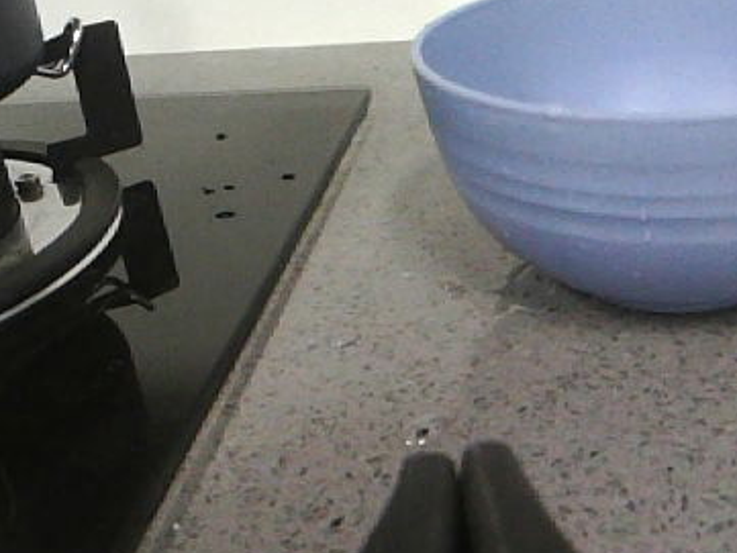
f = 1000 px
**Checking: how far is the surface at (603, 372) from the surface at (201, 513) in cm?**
~10.6 cm

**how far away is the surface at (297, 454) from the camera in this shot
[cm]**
It's roughly 24.7 cm from the lens.

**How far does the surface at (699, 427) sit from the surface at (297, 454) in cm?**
Around 9.7 cm.

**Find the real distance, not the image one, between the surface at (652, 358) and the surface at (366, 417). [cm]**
That's roughly 7.7 cm.

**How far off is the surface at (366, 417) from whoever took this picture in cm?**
Maybe 25.6 cm.

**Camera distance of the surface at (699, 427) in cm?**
Close to 23.5 cm.

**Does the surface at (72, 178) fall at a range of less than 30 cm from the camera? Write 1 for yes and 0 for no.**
0

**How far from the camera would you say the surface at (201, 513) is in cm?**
23.3 cm, roughly.

